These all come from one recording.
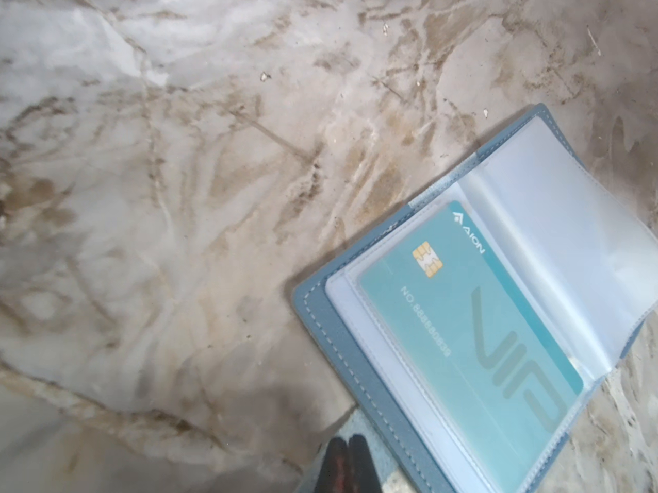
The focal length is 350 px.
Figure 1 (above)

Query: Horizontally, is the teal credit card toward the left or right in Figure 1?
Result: right
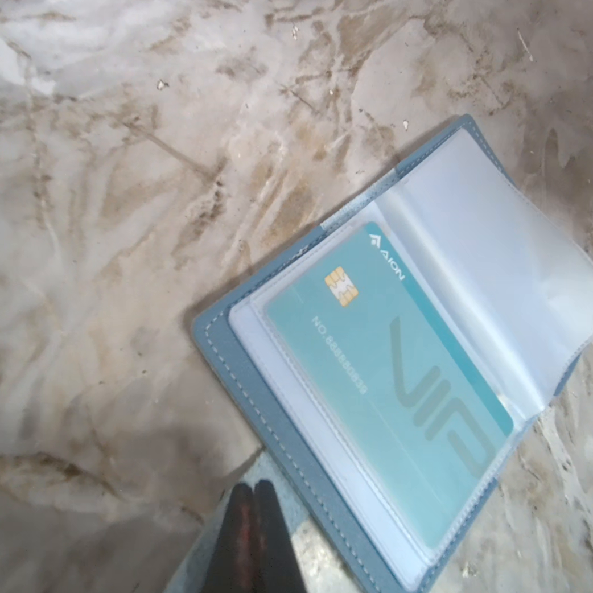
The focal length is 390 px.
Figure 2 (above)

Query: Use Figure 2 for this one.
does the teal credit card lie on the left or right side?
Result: right
